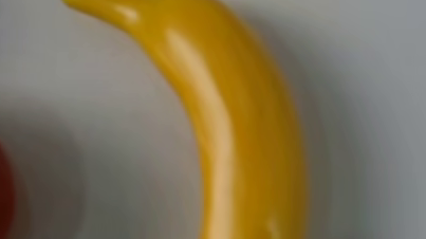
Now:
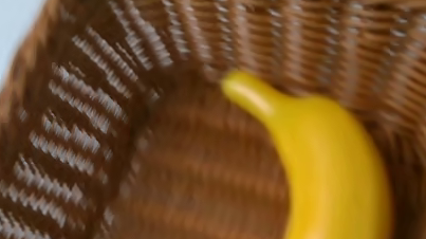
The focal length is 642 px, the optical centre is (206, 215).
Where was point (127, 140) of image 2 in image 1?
out of view
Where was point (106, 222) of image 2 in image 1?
out of view
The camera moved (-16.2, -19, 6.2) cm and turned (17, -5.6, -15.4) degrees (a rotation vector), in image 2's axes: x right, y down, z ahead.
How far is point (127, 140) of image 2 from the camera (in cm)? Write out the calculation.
Same point in image 1: out of view, so can't triangulate
Depth by eye ≈ 31.5 cm
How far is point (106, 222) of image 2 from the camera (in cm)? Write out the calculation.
Same point in image 1: out of view, so can't triangulate
Depth by eye ≈ 30.9 cm
